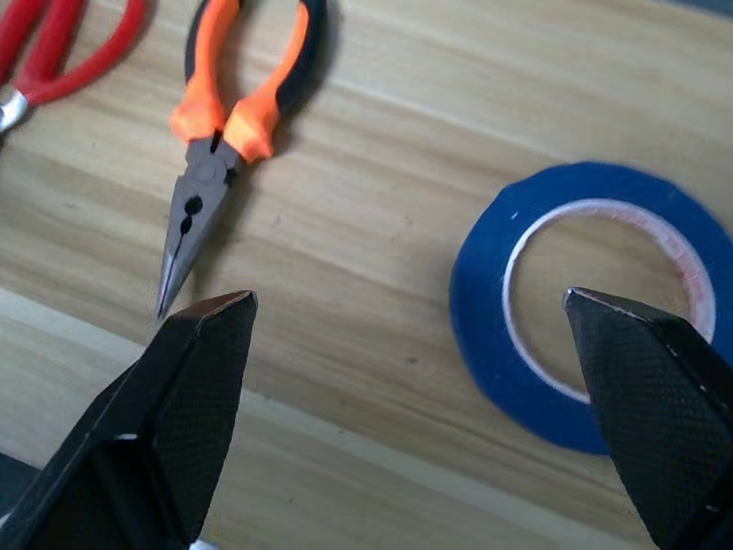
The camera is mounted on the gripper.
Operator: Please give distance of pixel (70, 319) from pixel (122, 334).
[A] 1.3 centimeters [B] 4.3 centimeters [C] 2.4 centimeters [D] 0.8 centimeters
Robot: C
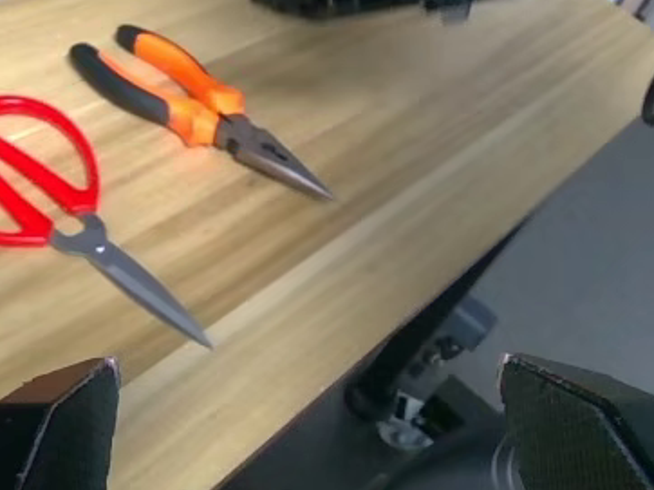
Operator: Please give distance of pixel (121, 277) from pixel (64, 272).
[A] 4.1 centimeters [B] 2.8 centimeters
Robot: B
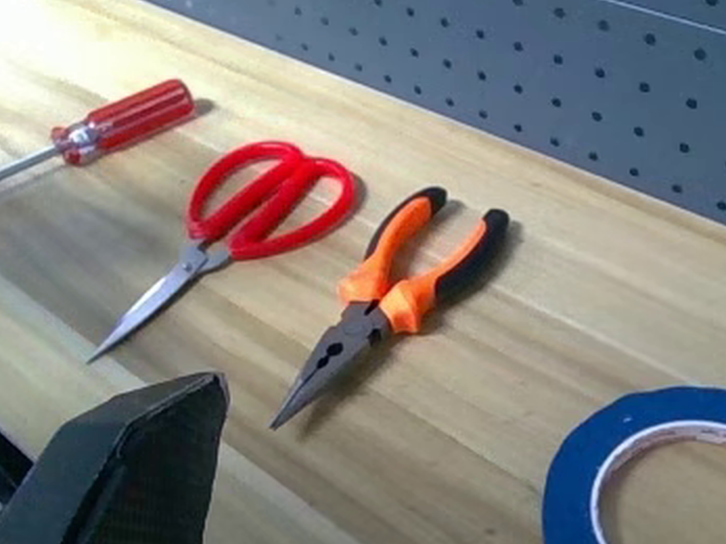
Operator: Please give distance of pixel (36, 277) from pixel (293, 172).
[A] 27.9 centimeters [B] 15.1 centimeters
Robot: B
